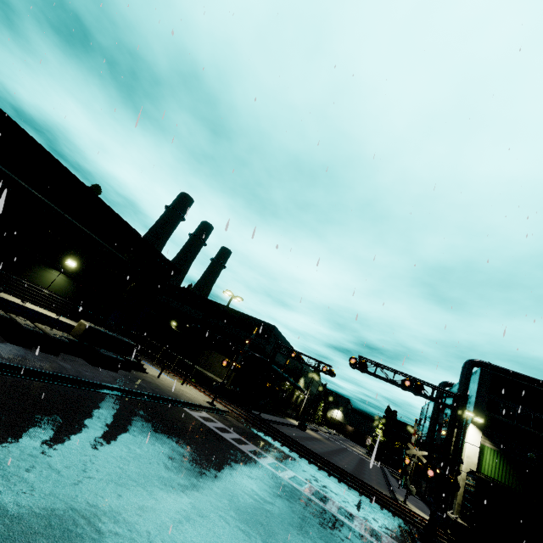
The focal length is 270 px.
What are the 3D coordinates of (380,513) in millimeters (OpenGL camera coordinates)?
(7366, -16366, -18344)

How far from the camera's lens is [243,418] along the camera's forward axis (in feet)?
81.0

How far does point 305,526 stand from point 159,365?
24.9m

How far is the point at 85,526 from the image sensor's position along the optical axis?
17.0 ft

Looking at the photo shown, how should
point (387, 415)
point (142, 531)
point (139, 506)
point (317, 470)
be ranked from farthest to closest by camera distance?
point (387, 415), point (317, 470), point (139, 506), point (142, 531)

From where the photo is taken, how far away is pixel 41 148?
1967cm

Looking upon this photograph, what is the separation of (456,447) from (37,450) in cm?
2256

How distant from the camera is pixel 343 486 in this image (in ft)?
65.2

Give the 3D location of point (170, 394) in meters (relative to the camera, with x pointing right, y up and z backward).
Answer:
(-7.11, -8.66, -19.19)

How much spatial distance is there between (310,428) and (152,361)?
1709 inches

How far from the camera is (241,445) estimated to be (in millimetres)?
16891

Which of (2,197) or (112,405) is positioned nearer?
(2,197)

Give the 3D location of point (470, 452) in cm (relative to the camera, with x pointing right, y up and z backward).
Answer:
(1863, -1696, -2542)

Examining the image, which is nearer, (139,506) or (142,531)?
(142,531)

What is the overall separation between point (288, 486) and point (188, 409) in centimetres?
842

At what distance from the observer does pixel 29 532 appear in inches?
177

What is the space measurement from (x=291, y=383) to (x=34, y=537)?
151 ft

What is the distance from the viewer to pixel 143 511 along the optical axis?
643cm

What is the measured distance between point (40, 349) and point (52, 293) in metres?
4.31

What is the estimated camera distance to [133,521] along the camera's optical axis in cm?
595

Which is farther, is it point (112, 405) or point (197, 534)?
point (112, 405)

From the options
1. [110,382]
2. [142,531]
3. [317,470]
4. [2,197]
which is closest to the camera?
[2,197]

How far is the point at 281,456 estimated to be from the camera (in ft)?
63.7
